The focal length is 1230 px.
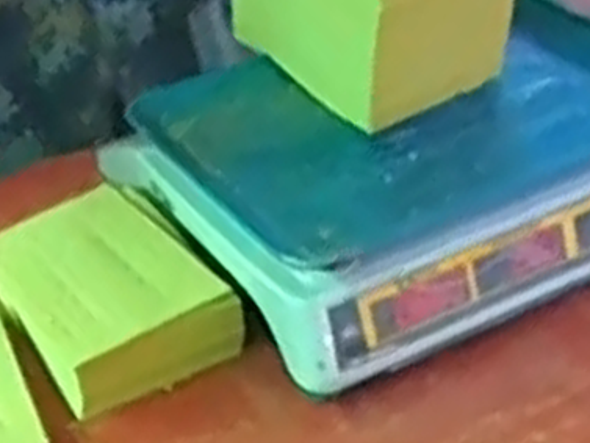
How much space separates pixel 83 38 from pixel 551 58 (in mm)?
381

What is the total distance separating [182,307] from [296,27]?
0.201m

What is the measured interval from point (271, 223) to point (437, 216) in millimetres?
97

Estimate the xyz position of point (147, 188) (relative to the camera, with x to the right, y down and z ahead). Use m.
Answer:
(-0.098, -0.022, 0.810)

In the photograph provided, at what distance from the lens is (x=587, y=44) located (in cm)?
83.2

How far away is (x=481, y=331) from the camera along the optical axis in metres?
0.764

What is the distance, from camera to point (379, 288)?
702 mm

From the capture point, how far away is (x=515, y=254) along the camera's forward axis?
736 mm

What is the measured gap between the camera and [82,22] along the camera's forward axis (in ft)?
3.228

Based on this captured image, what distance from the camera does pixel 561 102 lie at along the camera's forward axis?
77.2 cm

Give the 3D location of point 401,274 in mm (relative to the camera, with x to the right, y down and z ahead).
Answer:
(61, 31, 704)

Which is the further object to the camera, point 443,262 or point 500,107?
point 500,107

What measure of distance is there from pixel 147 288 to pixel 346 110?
17.4 centimetres

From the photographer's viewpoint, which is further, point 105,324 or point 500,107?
point 500,107

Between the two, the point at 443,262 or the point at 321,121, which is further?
the point at 321,121

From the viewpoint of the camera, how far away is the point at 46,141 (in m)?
1.015

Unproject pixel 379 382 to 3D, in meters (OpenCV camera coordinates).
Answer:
(0.051, 0.097, 0.739)

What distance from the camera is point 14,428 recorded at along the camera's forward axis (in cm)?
70.1

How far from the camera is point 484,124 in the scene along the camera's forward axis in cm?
78.3

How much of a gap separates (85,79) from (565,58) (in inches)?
15.60

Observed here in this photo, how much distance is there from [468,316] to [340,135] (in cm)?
14.3
